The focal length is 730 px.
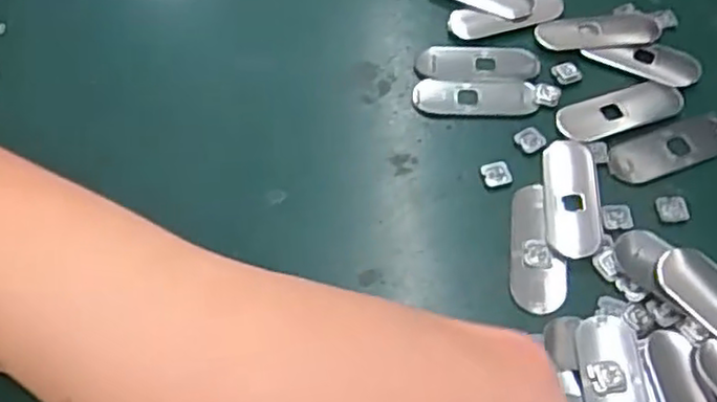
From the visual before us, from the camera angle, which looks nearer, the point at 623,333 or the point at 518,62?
the point at 623,333

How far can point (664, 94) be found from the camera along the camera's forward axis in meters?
0.28

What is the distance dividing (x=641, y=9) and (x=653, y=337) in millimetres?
152

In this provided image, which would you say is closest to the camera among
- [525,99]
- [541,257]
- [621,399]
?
[621,399]

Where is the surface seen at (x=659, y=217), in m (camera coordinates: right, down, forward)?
(0.108, 0.006, 0.261)

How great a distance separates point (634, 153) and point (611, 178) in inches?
0.61

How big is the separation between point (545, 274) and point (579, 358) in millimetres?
32

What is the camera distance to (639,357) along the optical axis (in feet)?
0.75

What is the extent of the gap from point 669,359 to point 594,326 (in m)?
0.02

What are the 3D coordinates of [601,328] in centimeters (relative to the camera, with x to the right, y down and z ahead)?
(7.9, 4.1, 23.6)

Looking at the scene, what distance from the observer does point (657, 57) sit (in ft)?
0.97

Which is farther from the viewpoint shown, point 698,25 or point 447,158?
point 698,25

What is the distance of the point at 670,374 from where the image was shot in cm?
22.3

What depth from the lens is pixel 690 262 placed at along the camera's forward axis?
0.24m

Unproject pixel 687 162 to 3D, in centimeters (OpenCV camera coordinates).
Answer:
(12.3, -1.4, 27.3)

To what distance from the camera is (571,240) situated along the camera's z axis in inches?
10.06

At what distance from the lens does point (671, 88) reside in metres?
0.29

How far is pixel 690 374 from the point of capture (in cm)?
22.3

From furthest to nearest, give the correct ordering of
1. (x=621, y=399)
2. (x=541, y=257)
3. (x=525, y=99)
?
(x=525, y=99) > (x=541, y=257) > (x=621, y=399)

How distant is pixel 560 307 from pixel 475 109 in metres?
0.09

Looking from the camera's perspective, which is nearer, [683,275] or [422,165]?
[683,275]

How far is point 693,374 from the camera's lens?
0.23 m

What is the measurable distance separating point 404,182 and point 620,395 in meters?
0.11
